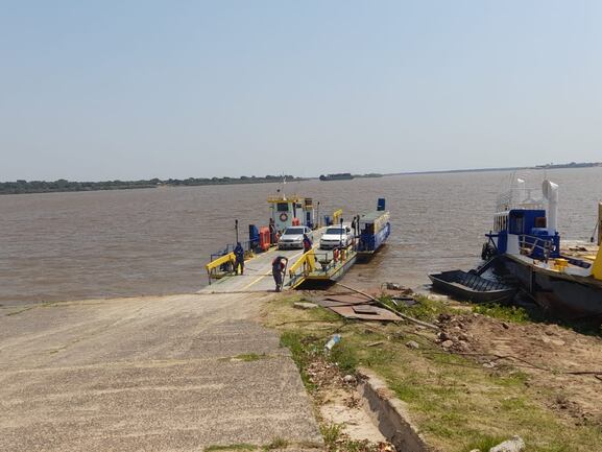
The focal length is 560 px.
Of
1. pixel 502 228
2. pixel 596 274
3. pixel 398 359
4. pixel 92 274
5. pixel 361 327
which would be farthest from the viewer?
pixel 92 274

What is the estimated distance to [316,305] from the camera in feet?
50.8

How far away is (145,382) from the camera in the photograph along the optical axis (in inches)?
389

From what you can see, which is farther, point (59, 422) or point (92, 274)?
point (92, 274)

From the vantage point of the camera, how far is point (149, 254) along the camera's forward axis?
40912mm

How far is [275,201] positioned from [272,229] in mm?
3557

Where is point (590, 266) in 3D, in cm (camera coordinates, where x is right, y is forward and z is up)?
(917, 1807, -129)

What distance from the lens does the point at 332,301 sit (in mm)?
16017

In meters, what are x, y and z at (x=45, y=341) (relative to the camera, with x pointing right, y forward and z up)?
(-6.19, 13.39, -2.80)

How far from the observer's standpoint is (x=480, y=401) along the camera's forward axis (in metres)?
8.20

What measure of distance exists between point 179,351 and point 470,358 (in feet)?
19.3

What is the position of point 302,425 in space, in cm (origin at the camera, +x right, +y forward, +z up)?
(1, 792, -282)

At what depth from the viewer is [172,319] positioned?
1497 cm

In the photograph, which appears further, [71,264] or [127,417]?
[71,264]

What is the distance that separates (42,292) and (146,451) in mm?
24593

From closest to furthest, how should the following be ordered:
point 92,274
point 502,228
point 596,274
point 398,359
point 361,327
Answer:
point 398,359
point 361,327
point 596,274
point 502,228
point 92,274

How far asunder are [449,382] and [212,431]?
12.7ft

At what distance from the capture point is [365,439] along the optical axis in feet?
24.3

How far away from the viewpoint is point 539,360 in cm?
1091

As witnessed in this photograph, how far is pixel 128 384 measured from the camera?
32.1 feet

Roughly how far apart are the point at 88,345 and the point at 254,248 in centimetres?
1919

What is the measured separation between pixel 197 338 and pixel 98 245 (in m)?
37.1
